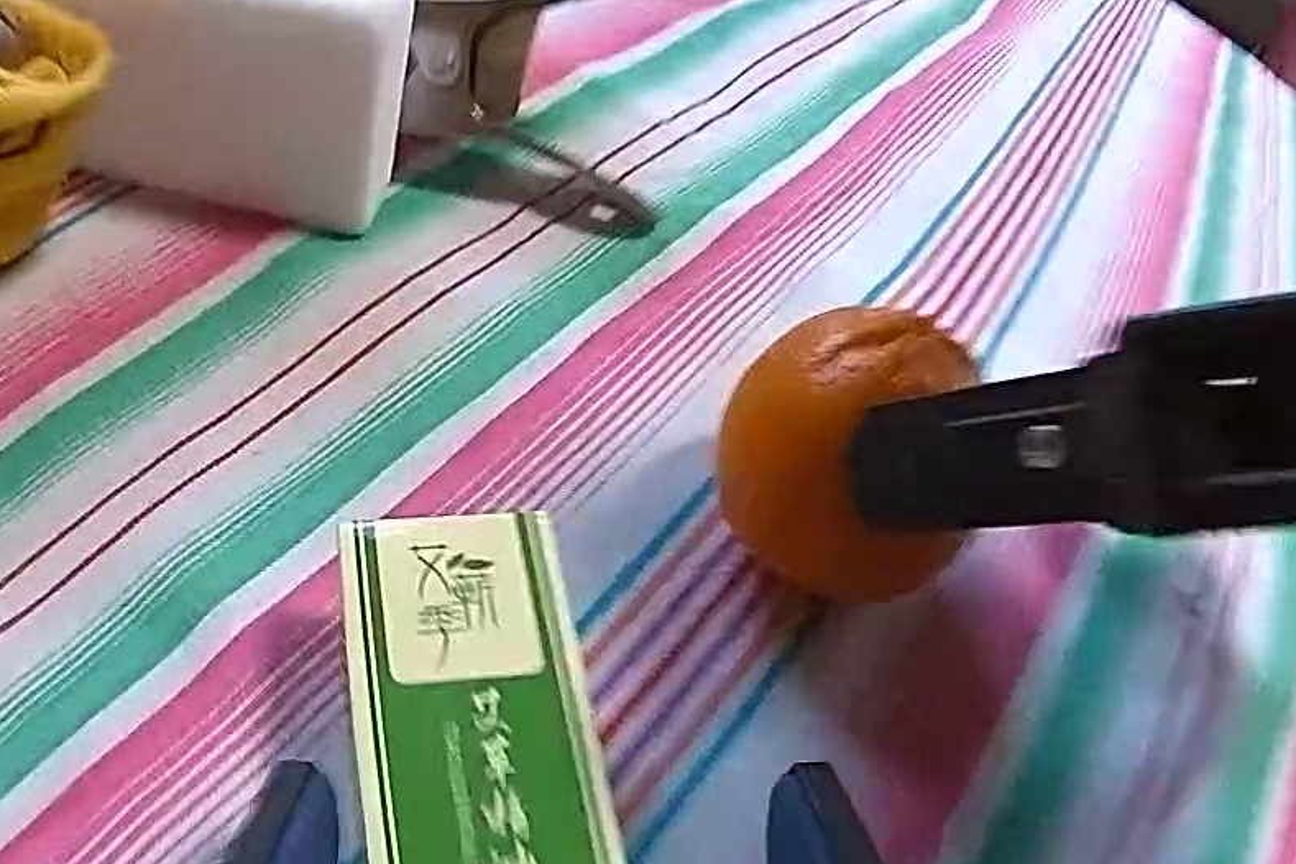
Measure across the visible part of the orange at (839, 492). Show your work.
True span ≈ 4.8 cm
Opposite edges: (830, 599), (857, 308)
Apparent span = √((857 - 830)² + (599 - 308)²) = 292 px
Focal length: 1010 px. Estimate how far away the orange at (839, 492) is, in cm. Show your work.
Depth = focal length · true span / apparent span = 1010 · 4.8 / 292 = 16.6 cm
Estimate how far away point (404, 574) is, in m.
0.136
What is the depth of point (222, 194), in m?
0.209
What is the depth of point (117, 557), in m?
0.159
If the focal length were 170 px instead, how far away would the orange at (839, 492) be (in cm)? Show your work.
Depth = focal length · true span / apparent span = 170 · 4.8 / 292 = 2.8 cm
